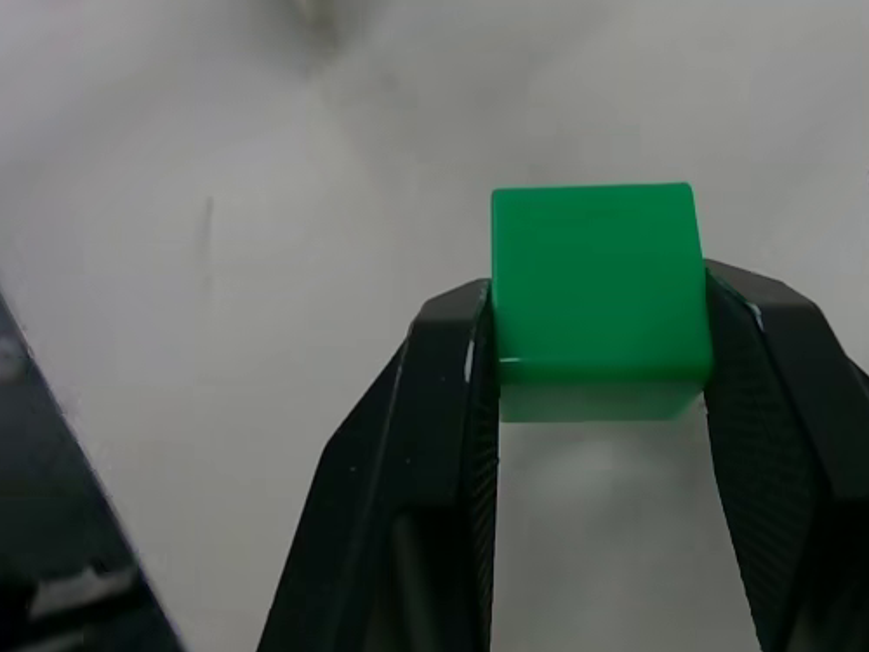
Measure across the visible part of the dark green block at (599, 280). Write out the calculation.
Real size ≈ 3.3 cm
Edges: (597, 187), (604, 419)
Size in the image = √((604 - 597)² + (419 - 187)²) = 232 px
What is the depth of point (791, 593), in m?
0.064
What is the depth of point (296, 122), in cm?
16.9
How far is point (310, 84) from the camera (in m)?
0.174
